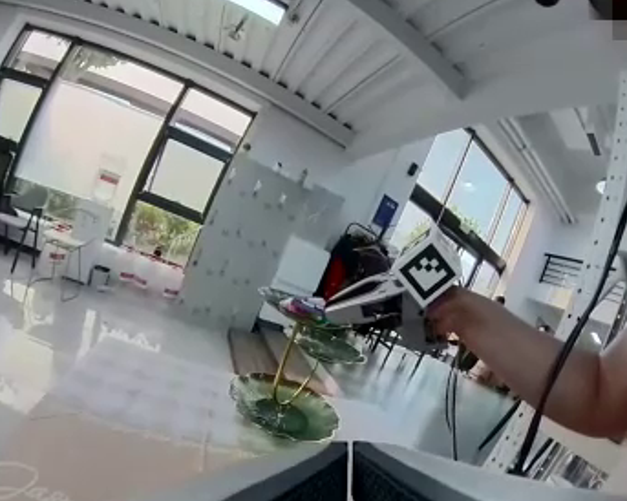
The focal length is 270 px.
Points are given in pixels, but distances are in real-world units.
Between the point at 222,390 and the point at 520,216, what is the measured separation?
6813 mm

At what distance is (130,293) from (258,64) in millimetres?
2935

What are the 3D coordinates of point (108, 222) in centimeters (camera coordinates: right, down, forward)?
(-217.7, -37.5, 272.4)

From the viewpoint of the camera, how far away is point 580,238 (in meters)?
4.712

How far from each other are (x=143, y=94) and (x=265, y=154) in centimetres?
178.4

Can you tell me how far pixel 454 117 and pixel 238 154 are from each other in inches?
82.19

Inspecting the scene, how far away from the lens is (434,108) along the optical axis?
2272 millimetres

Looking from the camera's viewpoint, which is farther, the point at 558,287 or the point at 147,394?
the point at 558,287

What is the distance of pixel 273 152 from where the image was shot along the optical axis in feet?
11.247

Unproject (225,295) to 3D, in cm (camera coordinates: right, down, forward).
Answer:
(-97.7, 47.4, 301.9)

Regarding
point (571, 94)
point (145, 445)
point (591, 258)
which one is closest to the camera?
point (145, 445)

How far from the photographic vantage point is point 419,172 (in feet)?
13.571

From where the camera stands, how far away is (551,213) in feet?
17.136

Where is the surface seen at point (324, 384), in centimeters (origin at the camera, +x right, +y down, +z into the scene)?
(7.7, 119.6, 228.0)

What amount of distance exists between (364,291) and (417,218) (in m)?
4.429

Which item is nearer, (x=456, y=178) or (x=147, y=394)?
(x=147, y=394)

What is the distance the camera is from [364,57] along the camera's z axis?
7.657 feet

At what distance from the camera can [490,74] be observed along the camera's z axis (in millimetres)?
1688

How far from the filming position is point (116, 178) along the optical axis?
2.683m

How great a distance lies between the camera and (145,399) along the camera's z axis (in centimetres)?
43.2

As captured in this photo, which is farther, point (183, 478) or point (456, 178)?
point (456, 178)

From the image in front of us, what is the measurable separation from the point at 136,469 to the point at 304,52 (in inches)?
127.32

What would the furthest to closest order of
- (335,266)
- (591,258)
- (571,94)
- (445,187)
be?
(445,187) > (335,266) > (571,94) > (591,258)
